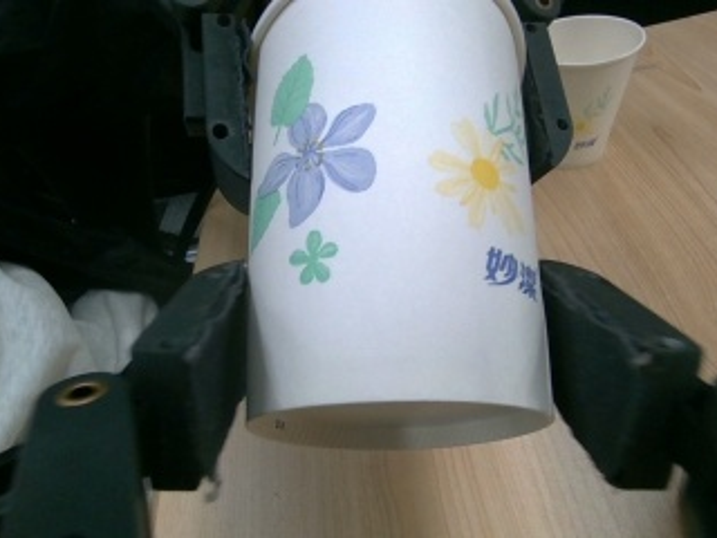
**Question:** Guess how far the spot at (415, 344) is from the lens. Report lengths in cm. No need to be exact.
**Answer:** 7

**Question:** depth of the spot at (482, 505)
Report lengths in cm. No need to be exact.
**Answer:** 21

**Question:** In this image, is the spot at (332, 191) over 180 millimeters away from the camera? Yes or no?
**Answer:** no

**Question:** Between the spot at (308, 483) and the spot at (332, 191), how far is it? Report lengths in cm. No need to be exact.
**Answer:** 19

